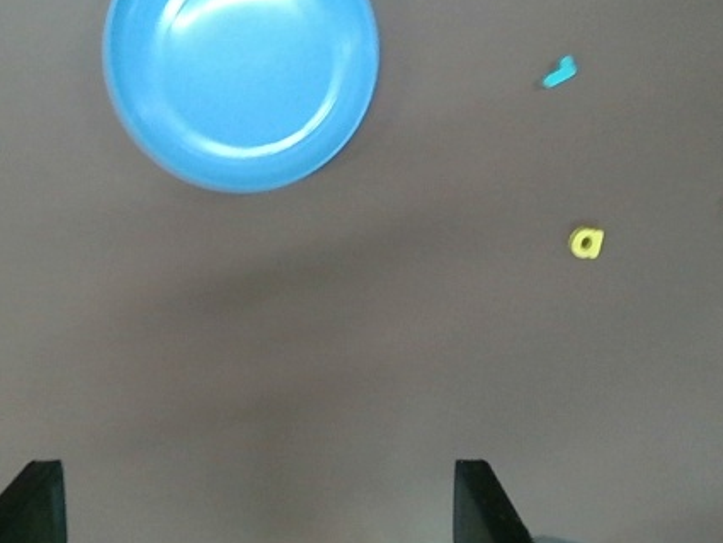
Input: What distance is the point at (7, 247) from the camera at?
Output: 50.6 centimetres
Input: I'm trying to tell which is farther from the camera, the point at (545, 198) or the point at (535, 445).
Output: the point at (535, 445)
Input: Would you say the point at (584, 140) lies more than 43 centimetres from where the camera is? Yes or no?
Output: yes
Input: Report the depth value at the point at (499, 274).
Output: 57.9 centimetres
